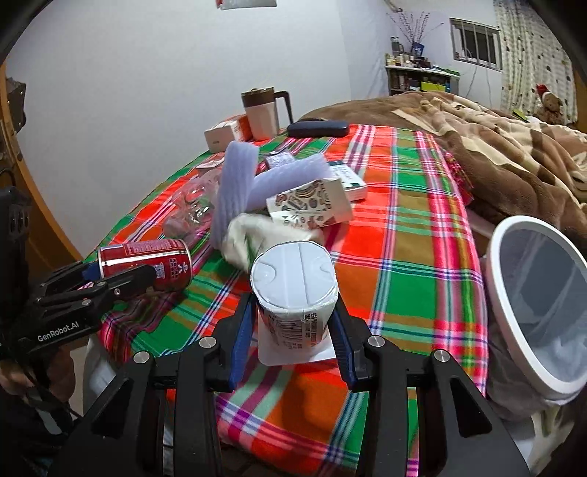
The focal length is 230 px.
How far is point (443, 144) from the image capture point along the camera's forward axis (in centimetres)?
43.4

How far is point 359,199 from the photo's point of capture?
0.888 feet

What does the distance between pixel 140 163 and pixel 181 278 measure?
0.991 m

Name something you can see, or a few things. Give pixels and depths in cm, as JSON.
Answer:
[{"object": "white cup", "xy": [293, 286], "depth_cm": 10.7}, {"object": "bench", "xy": [404, 264], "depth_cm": 19.0}, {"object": "patterned carton", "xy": [311, 205], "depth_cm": 21.6}, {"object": "can", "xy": [146, 261], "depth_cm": 16.1}, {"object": "crumpled pale wrapper", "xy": [253, 235], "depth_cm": 19.4}]

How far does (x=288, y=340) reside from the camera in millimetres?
119

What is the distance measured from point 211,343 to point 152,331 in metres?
0.155

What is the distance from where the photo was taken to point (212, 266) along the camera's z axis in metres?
0.235

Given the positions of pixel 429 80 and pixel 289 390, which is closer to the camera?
pixel 289 390

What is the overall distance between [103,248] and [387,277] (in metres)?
0.244

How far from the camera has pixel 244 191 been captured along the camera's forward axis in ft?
0.683

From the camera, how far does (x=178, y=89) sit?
0.808m

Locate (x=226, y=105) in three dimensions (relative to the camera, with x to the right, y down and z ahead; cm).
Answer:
(-32.1, -73.9, 101.6)

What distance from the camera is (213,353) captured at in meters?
0.073

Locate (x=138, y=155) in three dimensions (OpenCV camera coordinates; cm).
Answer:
(-69.6, -41.6, 83.8)

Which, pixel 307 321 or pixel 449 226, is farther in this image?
pixel 449 226

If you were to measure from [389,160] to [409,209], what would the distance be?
14.3cm

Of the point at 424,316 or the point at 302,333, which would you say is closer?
the point at 302,333

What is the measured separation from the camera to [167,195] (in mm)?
403
